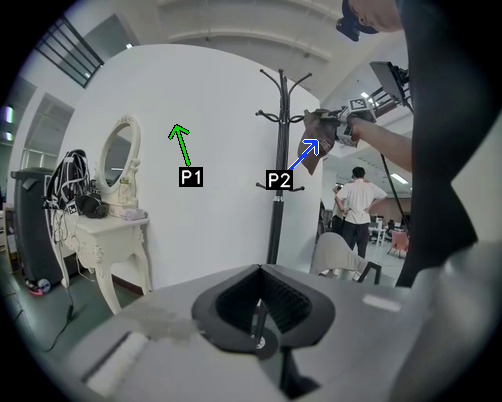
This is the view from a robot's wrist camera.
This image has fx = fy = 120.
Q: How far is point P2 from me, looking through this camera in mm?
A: 383 mm
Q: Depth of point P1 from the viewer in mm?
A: 711 mm
